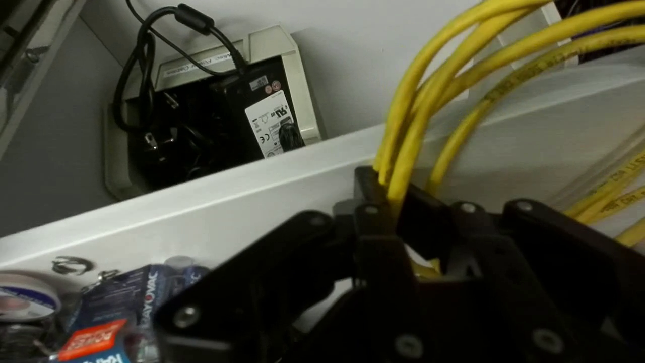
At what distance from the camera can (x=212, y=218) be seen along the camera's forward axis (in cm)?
17.1

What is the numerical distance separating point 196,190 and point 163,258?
45 mm

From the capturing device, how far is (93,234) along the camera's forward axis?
0.169 metres

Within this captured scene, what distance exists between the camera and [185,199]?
0.168 m

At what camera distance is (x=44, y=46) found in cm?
32.7

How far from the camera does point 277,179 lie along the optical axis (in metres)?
0.162

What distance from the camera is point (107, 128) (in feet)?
1.440

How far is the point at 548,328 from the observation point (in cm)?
7.1

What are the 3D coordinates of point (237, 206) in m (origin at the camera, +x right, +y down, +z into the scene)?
(-0.039, 0.011, 0.167)

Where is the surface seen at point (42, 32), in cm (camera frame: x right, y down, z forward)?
(-24.8, -13.3, 32.6)

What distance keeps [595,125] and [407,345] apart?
147mm

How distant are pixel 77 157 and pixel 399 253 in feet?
1.335

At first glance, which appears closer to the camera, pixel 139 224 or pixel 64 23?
pixel 139 224

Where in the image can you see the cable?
(428, 95)

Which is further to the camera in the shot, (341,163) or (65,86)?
(65,86)

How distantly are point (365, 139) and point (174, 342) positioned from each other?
0.113 meters

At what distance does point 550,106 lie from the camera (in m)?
0.148

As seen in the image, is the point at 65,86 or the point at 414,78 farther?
the point at 65,86
